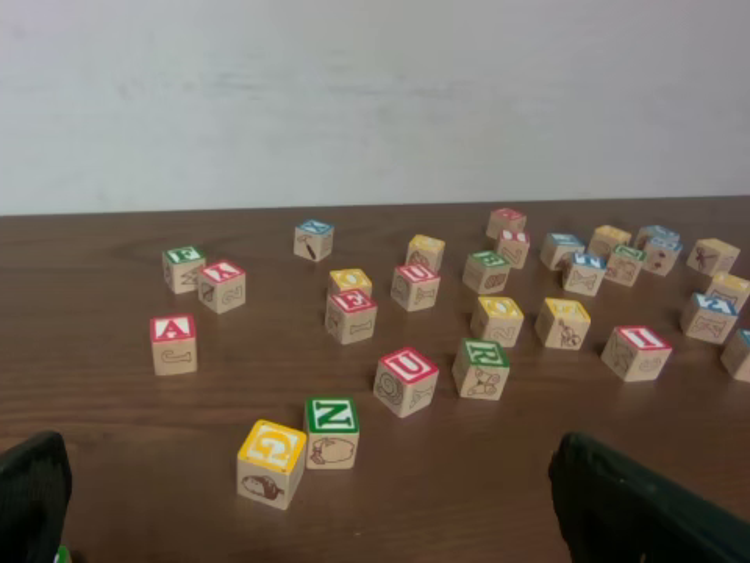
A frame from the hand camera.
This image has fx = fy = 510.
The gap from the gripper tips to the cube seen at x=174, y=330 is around 27.5 cm.
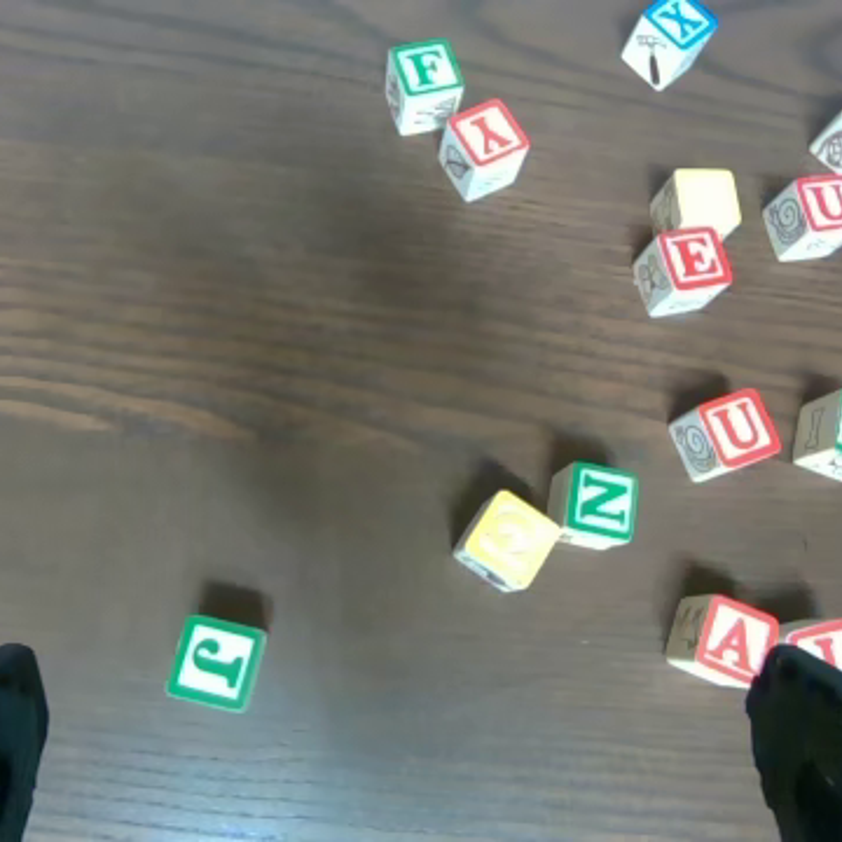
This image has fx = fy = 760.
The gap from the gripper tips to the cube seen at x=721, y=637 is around 25.3 cm.
